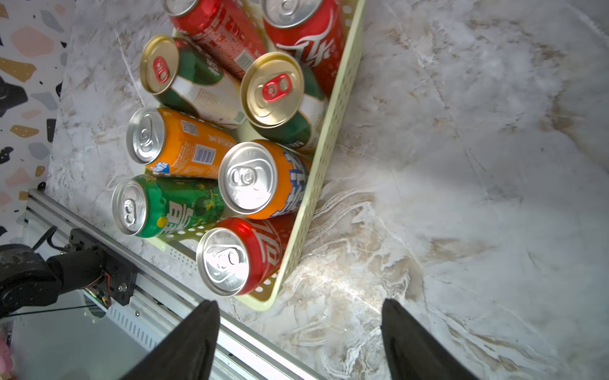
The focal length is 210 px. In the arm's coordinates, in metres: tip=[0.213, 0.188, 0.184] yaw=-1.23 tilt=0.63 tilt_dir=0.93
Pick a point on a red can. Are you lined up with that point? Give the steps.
Red can: pixel (219, 27)
Spot straight below the gripper: (355, 242)
Gap right in the picture ≈ -0.119 m
Gap up in the picture ≈ 0.208 m
Picture right, in the arm's axes = (cos(yaw), sin(yaw)) = (cos(-1.23), sin(-1.23)) = (0.334, -0.942)
Picture up, in the arm's axes = (-sin(yaw), cos(yaw)) = (0.942, 0.334)
Move = gap right × picture right + gap up × picture up = -0.119 × (0.334, -0.942) + 0.208 × (0.942, 0.334) = (0.156, 0.182) m
Target = tip + move = (0.213, 0.188) + (0.156, 0.182) = (0.369, 0.370) m
Length of the move = √(0.156² + 0.182²) = 0.240 m
Lined up (within 0.02 m)? 0.240 ≥ 0.02, so no
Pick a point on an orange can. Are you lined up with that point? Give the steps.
Orange can: pixel (174, 143)
Spot straight below the gripper: (355, 242)
Gap right in the picture ≈ -0.156 m
Gap up in the picture ≈ 0.097 m
Picture right, in the arm's axes = (cos(yaw), sin(yaw)) = (cos(-1.23), sin(-1.23)) = (0.334, -0.942)
Picture up, in the arm's axes = (-sin(yaw), cos(yaw)) = (0.942, 0.334)
Move = gap right × picture right + gap up × picture up = -0.156 × (0.334, -0.942) + 0.097 × (0.942, 0.334) = (0.039, 0.179) m
Target = tip + move = (0.213, 0.188) + (0.039, 0.179) = (0.252, 0.367) m
Length of the move = √(0.039² + 0.179²) = 0.183 m
Lined up (within 0.02 m)? 0.183 ≥ 0.02, so no
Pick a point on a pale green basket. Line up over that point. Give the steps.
Pale green basket: pixel (178, 244)
Spot straight below the gripper: (355, 242)
Gap right in the picture ≈ -0.194 m
Gap up in the picture ≈ -0.005 m
Picture right, in the arm's axes = (cos(yaw), sin(yaw)) = (cos(-1.23), sin(-1.23)) = (0.334, -0.942)
Picture up, in the arm's axes = (-sin(yaw), cos(yaw)) = (0.942, 0.334)
Move = gap right × picture right + gap up × picture up = -0.194 × (0.334, -0.942) + (-0.005) × (0.942, 0.334) = (-0.070, 0.181) m
Target = tip + move = (0.213, 0.188) + (-0.070, 0.181) = (0.143, 0.369) m
Length of the move = √((-0.070)² + 0.181²) = 0.194 m
Already lined up (within 0.02 m)? 0.194 ≥ 0.02, so no
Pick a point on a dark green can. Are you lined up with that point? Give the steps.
Dark green can: pixel (157, 205)
Spot straight below the gripper: (355, 242)
Gap right in the picture ≈ -0.181 m
Gap up in the picture ≈ 0.040 m
Picture right, in the arm's axes = (cos(yaw), sin(yaw)) = (cos(-1.23), sin(-1.23)) = (0.334, -0.942)
Picture up, in the arm's axes = (-sin(yaw), cos(yaw)) = (0.942, 0.334)
Move = gap right × picture right + gap up × picture up = -0.181 × (0.334, -0.942) + 0.040 × (0.942, 0.334) = (-0.023, 0.184) m
Target = tip + move = (0.213, 0.188) + (-0.023, 0.184) = (0.190, 0.372) m
Length of the move = √((-0.023)² + 0.184²) = 0.185 m
Lined up (within 0.02 m)? 0.185 ≥ 0.02, so no
